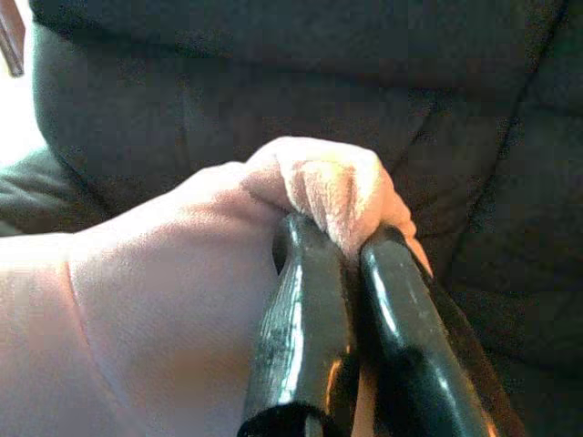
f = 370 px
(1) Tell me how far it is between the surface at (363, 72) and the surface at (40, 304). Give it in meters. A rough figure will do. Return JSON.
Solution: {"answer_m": 0.40}
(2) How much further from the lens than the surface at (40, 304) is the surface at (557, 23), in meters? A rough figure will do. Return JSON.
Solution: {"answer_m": 0.26}
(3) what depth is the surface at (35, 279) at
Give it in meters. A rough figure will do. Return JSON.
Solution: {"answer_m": 0.10}
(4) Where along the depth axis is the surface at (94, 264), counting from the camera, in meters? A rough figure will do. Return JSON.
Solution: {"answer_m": 0.10}
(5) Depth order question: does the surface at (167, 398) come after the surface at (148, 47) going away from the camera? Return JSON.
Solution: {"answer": false}
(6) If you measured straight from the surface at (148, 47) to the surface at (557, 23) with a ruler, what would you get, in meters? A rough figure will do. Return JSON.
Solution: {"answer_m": 0.46}
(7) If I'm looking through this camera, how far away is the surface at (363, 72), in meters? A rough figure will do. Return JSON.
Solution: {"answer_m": 0.41}
